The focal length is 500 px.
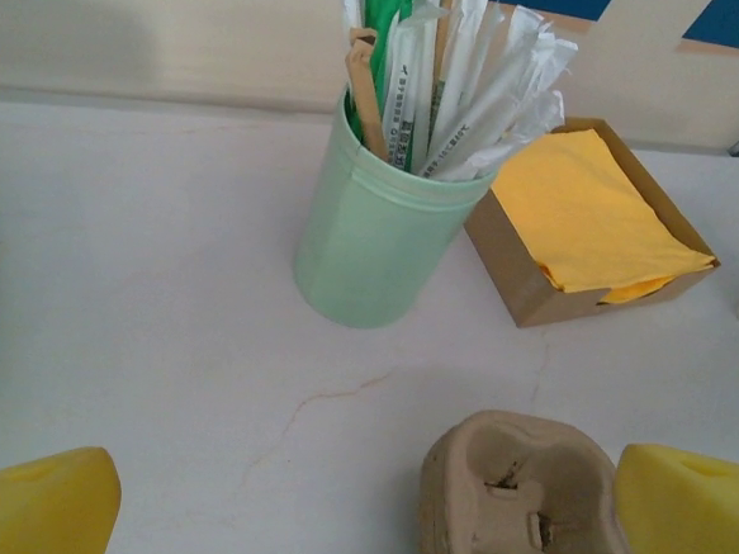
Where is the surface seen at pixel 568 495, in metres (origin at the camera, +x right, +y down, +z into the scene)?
(0.116, 0.127, 0.288)

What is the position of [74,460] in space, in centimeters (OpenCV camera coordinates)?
(-5.0, 3.1, 8.2)

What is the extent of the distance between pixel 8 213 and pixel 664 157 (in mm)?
743

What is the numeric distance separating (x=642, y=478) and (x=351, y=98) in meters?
0.252

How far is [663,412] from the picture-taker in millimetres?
422

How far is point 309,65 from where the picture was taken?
507 millimetres

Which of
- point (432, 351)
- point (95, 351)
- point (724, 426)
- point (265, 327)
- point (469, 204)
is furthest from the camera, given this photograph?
point (724, 426)

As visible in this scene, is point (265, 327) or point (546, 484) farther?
point (265, 327)

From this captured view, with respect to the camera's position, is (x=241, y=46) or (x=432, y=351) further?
(x=241, y=46)

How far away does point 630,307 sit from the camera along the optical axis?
485 millimetres

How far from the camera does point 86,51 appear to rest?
440mm

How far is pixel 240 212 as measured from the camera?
418 millimetres

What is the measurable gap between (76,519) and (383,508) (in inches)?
10.28

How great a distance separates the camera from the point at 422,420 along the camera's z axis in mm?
355

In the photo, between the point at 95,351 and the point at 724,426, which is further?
the point at 724,426

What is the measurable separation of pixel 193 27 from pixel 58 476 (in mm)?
463

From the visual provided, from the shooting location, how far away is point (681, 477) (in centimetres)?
7.6

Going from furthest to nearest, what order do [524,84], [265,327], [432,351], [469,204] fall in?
[432,351] → [265,327] → [469,204] → [524,84]

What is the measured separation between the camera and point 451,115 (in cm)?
28.5

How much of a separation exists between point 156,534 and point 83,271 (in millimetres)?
187

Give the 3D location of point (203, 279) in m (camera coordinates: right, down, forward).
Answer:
(-0.125, 0.002, 0.371)

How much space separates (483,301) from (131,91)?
0.390 m

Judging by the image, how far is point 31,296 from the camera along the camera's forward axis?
32.6cm
